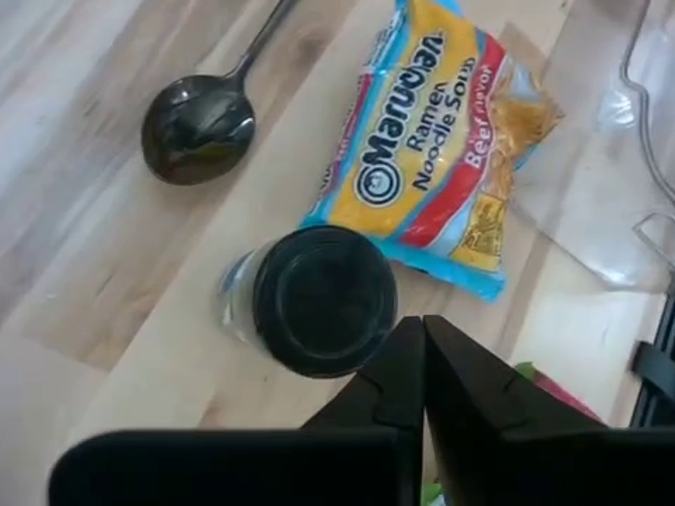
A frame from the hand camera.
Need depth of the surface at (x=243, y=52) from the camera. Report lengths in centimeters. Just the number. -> 23.8
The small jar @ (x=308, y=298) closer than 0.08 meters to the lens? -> No.
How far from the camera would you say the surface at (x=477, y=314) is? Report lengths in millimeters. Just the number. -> 276
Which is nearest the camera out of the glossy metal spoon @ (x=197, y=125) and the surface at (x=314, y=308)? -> surface at (x=314, y=308)
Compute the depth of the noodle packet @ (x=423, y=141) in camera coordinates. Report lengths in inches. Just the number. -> 8.4
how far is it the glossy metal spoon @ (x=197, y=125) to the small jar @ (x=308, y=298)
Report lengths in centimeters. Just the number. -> 10.7
